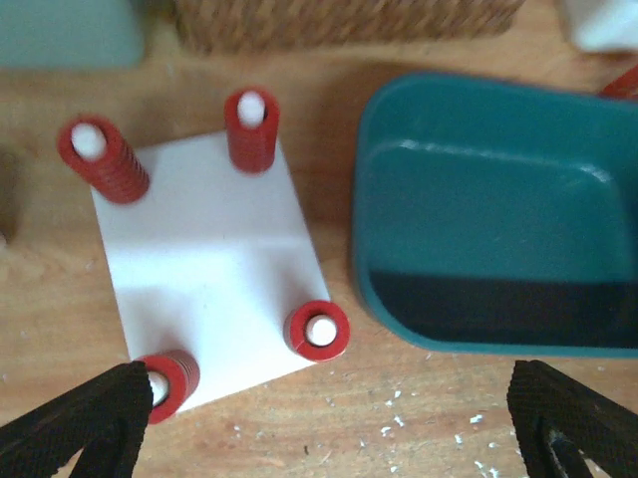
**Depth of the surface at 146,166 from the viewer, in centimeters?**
approximately 24.4 cm

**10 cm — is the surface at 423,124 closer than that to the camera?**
nope

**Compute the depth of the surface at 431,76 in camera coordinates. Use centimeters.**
approximately 23.4 cm

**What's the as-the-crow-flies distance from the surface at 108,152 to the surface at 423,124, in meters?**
approximately 0.198 m

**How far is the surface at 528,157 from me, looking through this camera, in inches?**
approximately 12.0 in

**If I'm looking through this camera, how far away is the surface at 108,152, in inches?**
approximately 7.5 in

